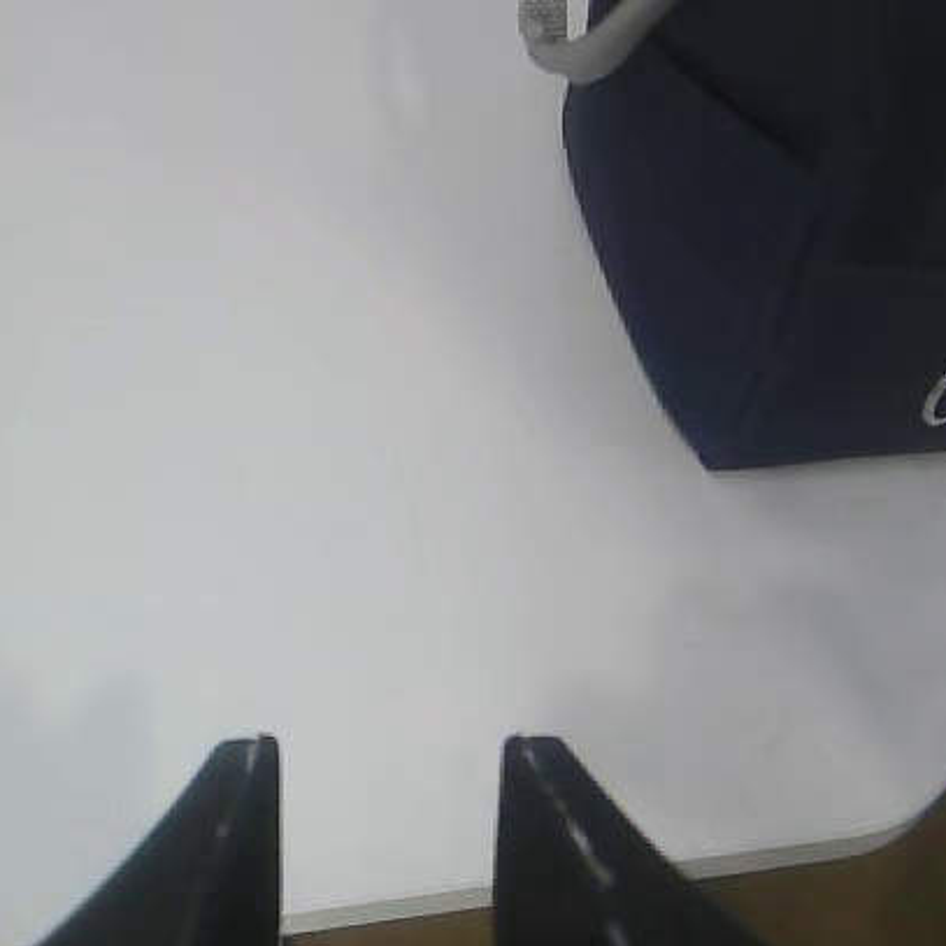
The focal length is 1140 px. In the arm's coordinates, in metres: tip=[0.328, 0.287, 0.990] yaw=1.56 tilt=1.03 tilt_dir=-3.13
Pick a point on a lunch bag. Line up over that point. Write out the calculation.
Lunch bag: at (833, 210)
Going straight down, the gripper lands: below the image
Error right in the image ≈ 0.124 m
Error up in the image ≈ 0.220 m
Image right, in the arm's axes = (cos(yaw), sin(yaw)) = (cos(1.56), sin(1.56)) = (0.011, 1.000)
Image up, in the arm's axes = (-sin(yaw), cos(yaw)) = (-1.000, 0.011)
Move = error right * image right + error up * image up = 0.124 * (0.011, 1.000) + 0.220 * (-1.000, 0.011) = (-0.219, 0.126) m
Goal = tip + move = (0.328, 0.287) + (-0.219, 0.126) = (0.109, 0.413) m
Length of the move = sqrt((-0.219)^2 + 0.126^2) = 0.253 m
Lined up before the move (within 0.02 m)? 0.253 >= 0.02, so no
